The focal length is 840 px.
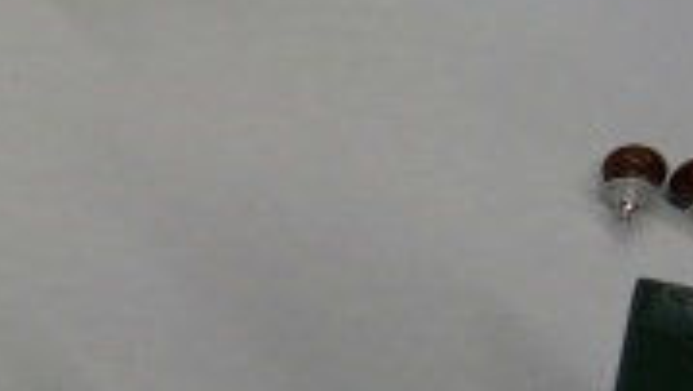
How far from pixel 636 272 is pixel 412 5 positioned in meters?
0.089

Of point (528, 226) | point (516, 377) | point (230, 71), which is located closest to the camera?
point (516, 377)

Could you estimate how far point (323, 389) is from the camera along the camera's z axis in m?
0.144

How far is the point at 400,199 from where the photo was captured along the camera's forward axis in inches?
6.89

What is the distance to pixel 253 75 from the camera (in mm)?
198

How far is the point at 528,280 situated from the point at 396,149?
4.0cm

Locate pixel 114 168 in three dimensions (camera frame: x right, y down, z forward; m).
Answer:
(-0.049, -0.006, 0.175)

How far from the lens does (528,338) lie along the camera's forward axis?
155mm

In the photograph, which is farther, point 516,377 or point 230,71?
point 230,71

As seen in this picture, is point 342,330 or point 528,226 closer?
point 342,330

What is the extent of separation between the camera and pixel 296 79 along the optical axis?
198 mm

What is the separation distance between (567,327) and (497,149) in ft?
0.146

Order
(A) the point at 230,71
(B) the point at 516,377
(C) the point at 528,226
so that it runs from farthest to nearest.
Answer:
(A) the point at 230,71 → (C) the point at 528,226 → (B) the point at 516,377

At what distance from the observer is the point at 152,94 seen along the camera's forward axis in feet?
0.628

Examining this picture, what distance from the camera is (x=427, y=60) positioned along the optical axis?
0.205 metres

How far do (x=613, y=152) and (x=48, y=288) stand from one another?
11.3 cm

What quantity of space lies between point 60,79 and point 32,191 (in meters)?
0.036

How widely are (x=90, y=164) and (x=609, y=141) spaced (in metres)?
0.109

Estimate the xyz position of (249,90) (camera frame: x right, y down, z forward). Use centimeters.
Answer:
(-2.3, -2.4, 19.4)

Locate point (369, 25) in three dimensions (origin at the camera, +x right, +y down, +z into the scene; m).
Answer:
(0.005, -0.041, 0.213)

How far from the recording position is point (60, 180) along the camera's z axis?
172 millimetres

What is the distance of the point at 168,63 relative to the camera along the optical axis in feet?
0.654

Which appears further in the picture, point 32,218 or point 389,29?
point 389,29
